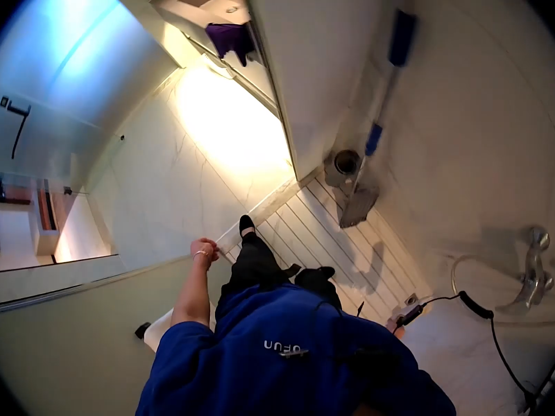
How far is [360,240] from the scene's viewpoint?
47.40 inches

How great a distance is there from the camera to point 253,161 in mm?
1330

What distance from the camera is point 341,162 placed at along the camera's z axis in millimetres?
882

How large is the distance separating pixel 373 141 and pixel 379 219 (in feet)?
2.50

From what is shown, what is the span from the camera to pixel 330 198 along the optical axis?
123.0cm

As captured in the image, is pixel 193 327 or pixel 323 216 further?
pixel 323 216

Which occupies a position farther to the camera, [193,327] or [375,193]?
[375,193]

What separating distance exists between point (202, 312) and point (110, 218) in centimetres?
166.0

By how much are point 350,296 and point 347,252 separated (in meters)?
0.28

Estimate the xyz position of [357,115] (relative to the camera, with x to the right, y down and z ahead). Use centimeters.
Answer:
(26.9, -31.4, 63.3)

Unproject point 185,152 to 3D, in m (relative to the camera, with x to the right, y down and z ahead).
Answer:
(-0.660, -0.397, 1.379)

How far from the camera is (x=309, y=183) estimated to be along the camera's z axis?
1264 millimetres

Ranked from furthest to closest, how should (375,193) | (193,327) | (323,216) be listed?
(323,216), (375,193), (193,327)

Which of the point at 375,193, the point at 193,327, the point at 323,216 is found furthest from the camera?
the point at 323,216

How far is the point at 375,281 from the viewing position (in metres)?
1.17

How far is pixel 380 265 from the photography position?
116.7 centimetres

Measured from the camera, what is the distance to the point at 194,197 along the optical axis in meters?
1.35

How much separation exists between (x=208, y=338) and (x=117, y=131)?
2.02 m

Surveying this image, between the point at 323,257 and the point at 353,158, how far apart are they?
2.109 ft

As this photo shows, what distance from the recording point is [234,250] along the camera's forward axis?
1.29 metres

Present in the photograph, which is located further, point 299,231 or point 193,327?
point 299,231

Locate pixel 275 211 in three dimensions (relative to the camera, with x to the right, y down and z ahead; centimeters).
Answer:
(-1.5, 2.1, 129.0)

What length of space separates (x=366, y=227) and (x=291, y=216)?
45.8 centimetres
